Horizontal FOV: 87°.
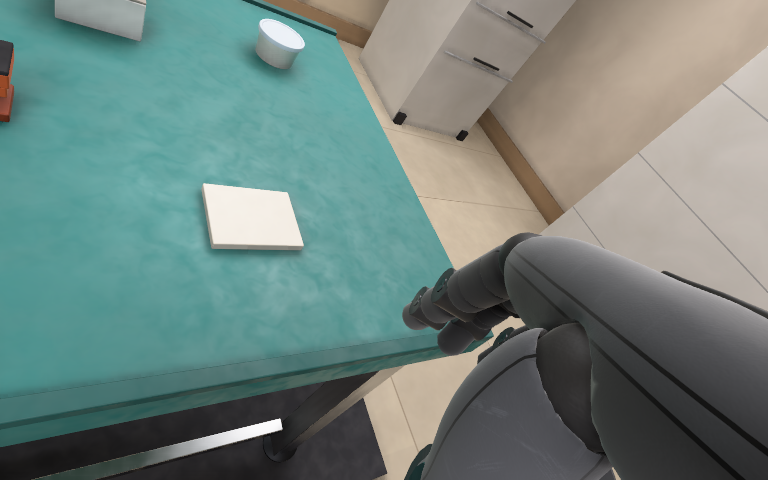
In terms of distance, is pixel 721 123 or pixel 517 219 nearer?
pixel 721 123

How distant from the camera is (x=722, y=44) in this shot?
227.7 cm

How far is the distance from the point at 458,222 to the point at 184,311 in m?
2.083

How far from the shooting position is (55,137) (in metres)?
0.482

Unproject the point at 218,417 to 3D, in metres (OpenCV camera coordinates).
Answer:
(-0.450, 0.483, 1.112)

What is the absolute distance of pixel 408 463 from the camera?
4.353 ft

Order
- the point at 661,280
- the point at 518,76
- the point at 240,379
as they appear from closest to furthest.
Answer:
the point at 661,280, the point at 240,379, the point at 518,76

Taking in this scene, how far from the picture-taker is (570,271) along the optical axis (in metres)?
0.094

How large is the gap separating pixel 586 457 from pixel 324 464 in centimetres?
127.7

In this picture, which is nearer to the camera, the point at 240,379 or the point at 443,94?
the point at 240,379

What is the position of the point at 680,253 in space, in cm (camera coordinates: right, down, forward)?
(132.6, 6.0, 182.9)

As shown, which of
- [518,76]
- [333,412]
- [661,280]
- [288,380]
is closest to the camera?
[661,280]

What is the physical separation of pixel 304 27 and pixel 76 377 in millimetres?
941

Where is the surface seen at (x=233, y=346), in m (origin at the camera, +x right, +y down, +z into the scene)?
(-0.162, 0.114, 0.439)

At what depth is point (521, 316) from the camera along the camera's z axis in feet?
0.367

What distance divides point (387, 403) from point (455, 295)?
137.5 centimetres

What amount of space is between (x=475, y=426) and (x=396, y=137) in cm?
266.9

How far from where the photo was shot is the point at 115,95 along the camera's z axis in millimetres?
570

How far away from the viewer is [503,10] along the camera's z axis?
2.366m

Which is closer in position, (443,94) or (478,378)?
(478,378)

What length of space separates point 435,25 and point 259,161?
2215 mm

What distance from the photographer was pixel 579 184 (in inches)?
114.01

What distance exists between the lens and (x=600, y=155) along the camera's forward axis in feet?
9.141
